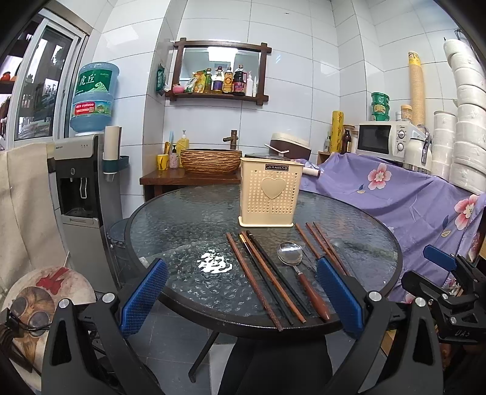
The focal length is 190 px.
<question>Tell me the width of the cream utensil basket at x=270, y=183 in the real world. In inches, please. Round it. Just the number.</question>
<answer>5</answer>
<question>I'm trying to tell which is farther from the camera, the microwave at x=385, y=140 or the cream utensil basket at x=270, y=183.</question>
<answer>microwave</answer>
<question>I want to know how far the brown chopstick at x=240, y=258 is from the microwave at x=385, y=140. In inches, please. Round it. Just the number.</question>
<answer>44</answer>
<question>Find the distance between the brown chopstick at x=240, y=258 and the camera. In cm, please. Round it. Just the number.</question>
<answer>30</answer>
